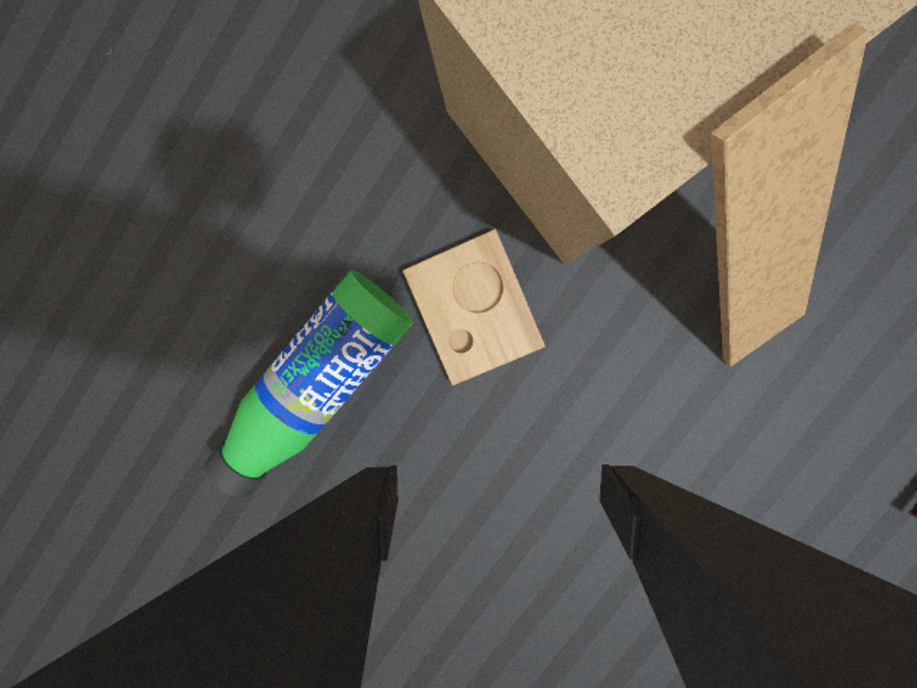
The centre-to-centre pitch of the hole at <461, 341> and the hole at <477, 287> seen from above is 30 mm.
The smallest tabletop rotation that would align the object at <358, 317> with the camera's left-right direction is 48 degrees.
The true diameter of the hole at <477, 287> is 27 mm.
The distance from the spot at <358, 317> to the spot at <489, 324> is 70 mm.
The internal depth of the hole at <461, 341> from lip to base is 7 mm.
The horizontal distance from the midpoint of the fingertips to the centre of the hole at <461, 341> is 27 mm.
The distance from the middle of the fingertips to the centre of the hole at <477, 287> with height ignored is 48 mm.
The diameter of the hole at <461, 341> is 13 mm.
